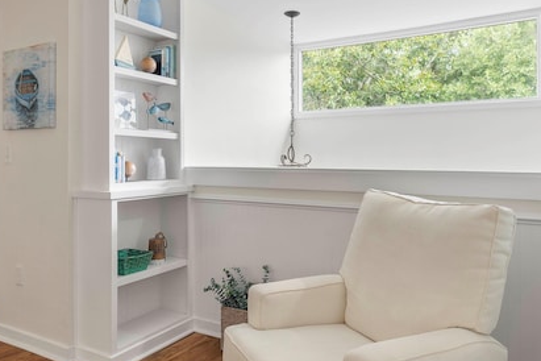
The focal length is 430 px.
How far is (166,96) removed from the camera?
2.86m

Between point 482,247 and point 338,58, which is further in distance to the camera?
point 338,58

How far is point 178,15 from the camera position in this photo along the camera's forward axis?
2739mm

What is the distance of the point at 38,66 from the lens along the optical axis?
253 cm

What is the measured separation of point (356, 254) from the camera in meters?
1.86

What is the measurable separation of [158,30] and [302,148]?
239 cm

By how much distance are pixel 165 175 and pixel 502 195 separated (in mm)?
1927

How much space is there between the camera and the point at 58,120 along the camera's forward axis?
247 centimetres

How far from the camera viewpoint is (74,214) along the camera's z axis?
2470 mm

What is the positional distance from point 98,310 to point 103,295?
3.7 inches

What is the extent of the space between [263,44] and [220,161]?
1.29 m

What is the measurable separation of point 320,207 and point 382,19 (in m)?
2.14

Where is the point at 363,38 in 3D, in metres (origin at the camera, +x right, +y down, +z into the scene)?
(0.95, -1.43, 4.26)

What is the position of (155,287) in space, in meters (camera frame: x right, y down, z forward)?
(-0.77, 0.71, 2.99)

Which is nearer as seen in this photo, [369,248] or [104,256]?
[369,248]

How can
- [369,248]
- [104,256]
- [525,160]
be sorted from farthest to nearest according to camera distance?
[525,160] > [104,256] > [369,248]

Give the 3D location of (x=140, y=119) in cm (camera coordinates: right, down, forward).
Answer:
(-83, -40, 276)

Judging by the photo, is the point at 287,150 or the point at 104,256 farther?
the point at 287,150

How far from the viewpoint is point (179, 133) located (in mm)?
2796

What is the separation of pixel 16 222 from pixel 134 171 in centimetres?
77

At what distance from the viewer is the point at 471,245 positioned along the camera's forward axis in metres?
1.51

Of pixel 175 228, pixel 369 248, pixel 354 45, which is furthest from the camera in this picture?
pixel 354 45

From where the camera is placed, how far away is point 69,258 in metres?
2.48
